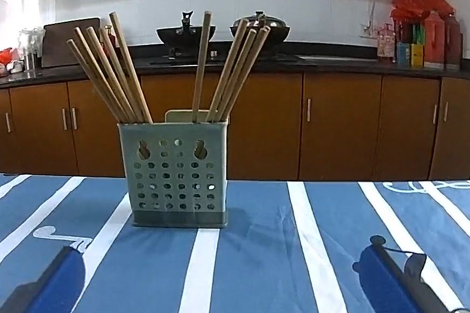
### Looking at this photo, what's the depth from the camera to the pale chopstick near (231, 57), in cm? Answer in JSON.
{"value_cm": 32.9}

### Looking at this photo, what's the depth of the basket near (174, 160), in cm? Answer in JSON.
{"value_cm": 39.6}

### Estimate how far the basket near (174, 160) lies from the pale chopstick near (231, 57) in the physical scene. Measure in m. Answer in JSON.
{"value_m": 0.141}

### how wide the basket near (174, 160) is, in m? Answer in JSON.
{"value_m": 0.125}

